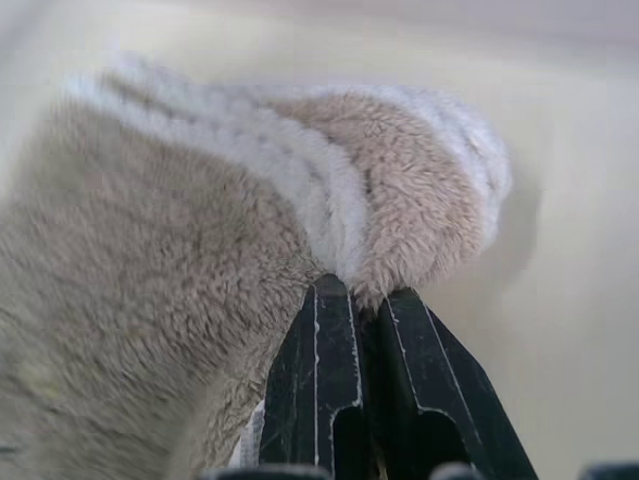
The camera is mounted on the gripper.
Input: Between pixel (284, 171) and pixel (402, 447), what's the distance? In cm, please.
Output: Close to 6.9 centimeters.
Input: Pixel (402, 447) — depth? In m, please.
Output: 0.062 meters or so.
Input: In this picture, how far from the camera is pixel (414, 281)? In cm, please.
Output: The camera is 8.5 centimeters from pixel (414, 281).
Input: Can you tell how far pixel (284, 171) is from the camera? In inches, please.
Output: Pixel (284, 171) sits about 4.2 inches away.
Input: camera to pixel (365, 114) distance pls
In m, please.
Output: 0.106 meters from the camera.
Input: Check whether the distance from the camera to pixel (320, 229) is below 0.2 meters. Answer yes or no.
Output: Yes
